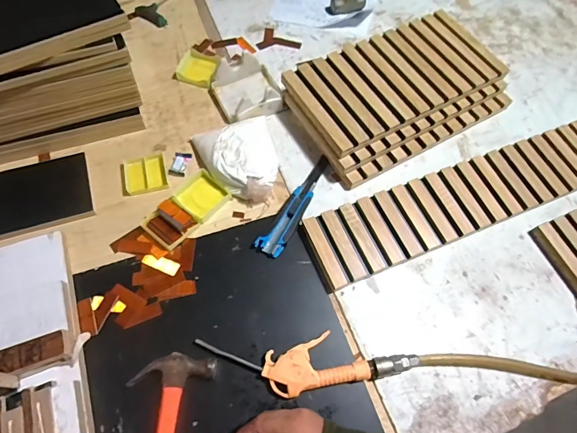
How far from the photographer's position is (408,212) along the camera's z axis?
58.0 centimetres

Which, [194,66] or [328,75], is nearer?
[328,75]

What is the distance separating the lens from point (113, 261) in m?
0.544

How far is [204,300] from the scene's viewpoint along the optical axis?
1.725ft

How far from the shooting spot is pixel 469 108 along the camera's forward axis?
0.651m

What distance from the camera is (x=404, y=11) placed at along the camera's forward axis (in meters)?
0.792

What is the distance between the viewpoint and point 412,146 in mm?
634

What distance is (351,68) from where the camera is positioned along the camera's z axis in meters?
0.641

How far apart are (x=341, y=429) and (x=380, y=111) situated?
17.92 inches

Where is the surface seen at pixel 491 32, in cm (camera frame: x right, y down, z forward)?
(41.6, -37.8, 77.7)

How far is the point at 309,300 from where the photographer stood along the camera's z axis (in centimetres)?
53.1

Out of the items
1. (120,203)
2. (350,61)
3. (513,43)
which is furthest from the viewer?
(513,43)

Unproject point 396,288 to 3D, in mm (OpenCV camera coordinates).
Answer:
(156, 104, 547)

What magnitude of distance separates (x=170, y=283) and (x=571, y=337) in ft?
1.867

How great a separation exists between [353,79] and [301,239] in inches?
11.18

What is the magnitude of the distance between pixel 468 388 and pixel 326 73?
514mm

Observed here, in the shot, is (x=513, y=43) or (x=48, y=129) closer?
(x=48, y=129)

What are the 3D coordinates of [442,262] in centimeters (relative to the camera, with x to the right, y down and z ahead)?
(23.0, 6.9, 56.5)

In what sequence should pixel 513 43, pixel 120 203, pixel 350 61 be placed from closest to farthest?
pixel 120 203 < pixel 350 61 < pixel 513 43

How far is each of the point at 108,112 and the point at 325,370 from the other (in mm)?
512

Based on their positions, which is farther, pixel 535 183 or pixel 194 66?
pixel 194 66

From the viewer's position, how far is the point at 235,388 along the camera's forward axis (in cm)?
47.3

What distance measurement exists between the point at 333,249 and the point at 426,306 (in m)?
0.154
